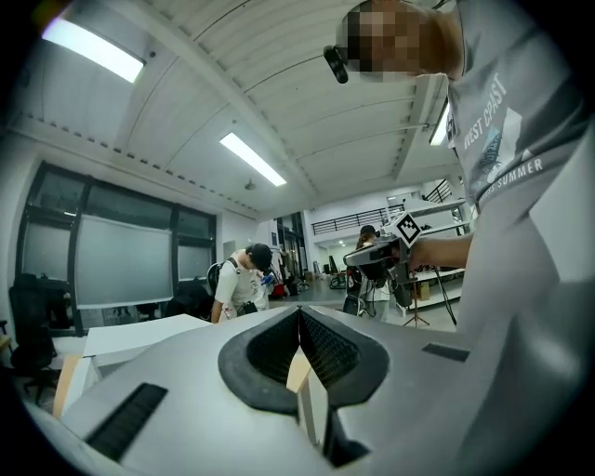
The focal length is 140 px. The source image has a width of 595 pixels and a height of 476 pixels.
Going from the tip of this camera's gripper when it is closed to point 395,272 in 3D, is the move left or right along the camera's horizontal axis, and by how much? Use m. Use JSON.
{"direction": "right", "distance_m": 0.218}

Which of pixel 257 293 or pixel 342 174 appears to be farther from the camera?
pixel 342 174

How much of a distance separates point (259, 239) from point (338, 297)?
2821 millimetres

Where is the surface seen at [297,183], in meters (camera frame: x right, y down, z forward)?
(-0.030, -1.219, 2.986)

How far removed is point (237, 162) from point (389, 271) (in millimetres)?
2535

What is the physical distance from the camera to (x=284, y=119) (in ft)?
4.707

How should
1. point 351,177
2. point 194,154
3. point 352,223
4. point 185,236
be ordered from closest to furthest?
1. point 194,154
2. point 185,236
3. point 351,177
4. point 352,223

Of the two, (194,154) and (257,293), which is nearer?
(257,293)

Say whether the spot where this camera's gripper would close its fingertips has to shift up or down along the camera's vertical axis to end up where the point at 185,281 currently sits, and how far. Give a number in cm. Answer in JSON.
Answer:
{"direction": "down", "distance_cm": 78.2}

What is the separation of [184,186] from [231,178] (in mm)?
936

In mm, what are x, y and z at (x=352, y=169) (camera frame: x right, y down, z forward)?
(1110, -1432, 2640)

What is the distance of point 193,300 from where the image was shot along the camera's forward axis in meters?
1.082

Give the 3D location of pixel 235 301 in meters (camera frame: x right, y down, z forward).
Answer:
(-0.623, 0.621, 1.237)

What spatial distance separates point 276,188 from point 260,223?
64.01 inches

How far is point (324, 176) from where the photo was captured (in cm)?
281.6

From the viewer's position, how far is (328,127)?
63.95 inches

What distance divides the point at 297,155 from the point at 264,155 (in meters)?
0.532

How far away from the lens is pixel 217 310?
1039mm

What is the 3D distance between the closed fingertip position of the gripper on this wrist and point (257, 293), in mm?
1435

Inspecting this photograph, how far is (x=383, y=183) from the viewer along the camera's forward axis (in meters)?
2.899

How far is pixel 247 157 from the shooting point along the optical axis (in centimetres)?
153.8

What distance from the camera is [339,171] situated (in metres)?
2.685

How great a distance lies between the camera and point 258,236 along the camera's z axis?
13.668ft

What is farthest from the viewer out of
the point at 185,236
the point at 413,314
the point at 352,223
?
the point at 352,223

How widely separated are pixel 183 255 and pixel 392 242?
10.622 ft

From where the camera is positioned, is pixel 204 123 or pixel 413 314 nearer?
pixel 204 123

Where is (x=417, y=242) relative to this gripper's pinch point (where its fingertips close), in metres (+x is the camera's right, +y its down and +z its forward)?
(0.274, -0.044, 0.166)
